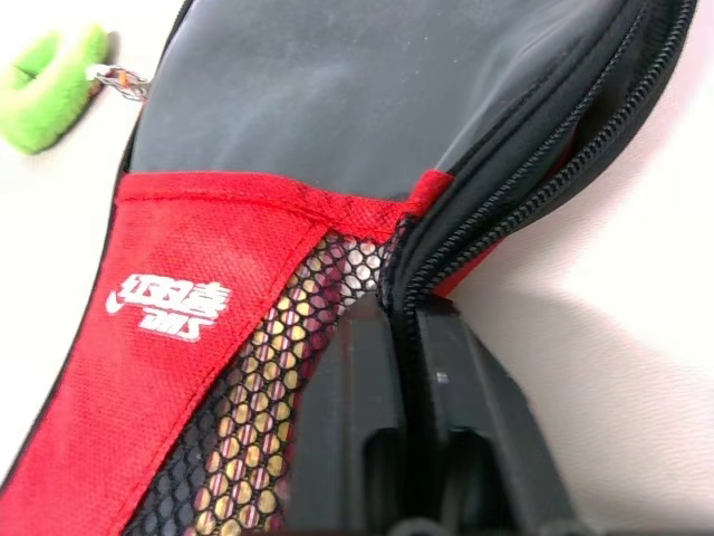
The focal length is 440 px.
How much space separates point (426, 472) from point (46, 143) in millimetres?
262

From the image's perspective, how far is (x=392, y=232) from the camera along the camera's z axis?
0.340 feet

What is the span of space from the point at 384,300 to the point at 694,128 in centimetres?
7.8

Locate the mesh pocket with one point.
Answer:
(268, 380)

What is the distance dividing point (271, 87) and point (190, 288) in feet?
0.237

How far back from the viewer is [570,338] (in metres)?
0.090

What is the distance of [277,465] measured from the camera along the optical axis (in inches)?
3.37

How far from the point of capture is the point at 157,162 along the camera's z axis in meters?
0.140

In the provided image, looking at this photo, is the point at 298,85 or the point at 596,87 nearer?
the point at 596,87

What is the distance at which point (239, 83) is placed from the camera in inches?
5.90

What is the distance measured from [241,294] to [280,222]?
2.2 centimetres

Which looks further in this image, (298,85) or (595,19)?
(298,85)

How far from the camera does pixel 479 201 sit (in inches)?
3.25

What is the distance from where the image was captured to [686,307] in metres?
0.086

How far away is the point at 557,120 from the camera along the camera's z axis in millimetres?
85

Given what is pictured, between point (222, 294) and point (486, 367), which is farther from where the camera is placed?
point (222, 294)

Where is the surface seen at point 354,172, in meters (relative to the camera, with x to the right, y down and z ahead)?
(0.001, -0.026, 0.119)

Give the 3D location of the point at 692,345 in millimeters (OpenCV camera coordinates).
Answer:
(65, 15, 83)
